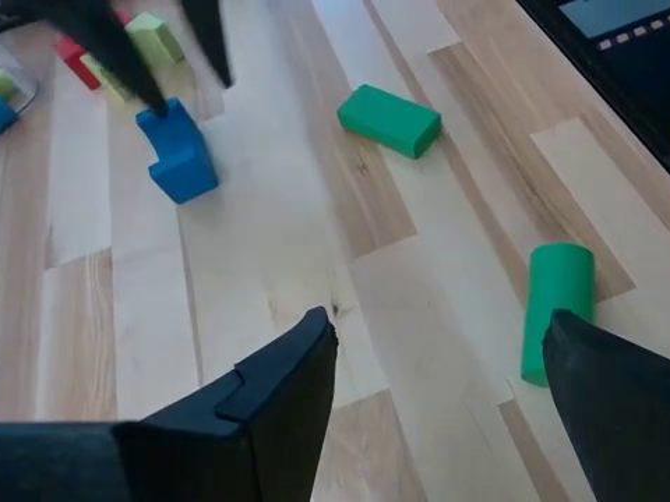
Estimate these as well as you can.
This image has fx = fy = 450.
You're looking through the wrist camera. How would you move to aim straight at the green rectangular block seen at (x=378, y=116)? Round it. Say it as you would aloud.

Left by two centimetres, then up by four centimetres.

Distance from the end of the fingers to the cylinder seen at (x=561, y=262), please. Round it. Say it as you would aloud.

Eleven centimetres.

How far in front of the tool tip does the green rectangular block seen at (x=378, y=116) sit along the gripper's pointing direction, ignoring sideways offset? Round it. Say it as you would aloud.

Twenty centimetres.

